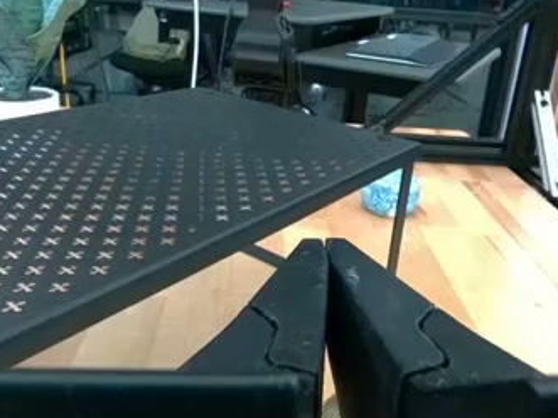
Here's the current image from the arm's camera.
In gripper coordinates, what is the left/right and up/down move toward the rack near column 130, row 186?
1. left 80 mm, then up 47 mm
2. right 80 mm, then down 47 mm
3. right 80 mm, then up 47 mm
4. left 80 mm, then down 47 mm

4

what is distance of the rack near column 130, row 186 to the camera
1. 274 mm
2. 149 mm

1

